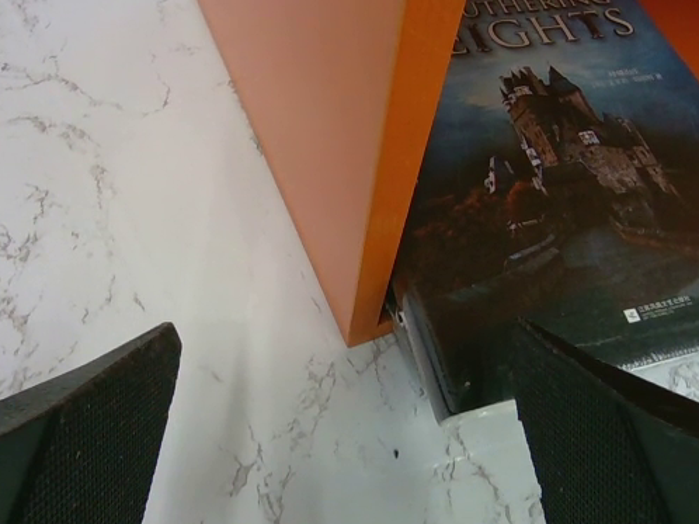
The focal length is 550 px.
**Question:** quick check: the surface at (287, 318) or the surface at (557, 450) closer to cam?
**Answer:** The surface at (557, 450), by the look of it.

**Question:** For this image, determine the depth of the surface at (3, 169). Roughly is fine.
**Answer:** Its depth is about 255 mm.

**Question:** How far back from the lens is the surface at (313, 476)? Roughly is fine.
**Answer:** Maybe 198 mm.

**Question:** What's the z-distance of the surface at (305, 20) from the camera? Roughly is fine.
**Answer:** Around 136 mm.

